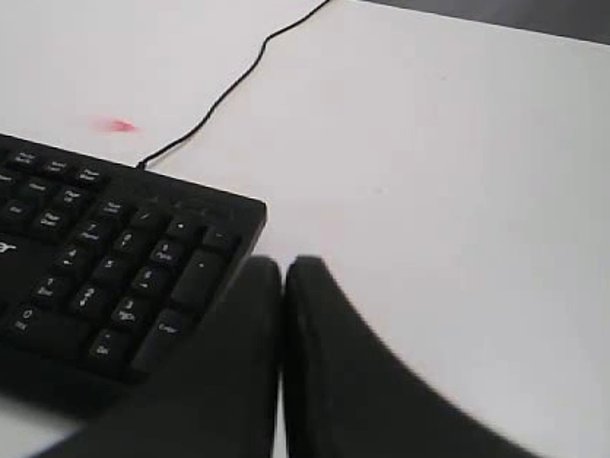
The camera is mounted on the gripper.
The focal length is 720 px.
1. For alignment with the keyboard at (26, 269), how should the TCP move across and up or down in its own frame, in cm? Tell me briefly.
You'd move 11.5 cm to the left and 10.0 cm down.
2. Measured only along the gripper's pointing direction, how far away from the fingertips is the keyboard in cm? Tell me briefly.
Approx. 19.7 cm.
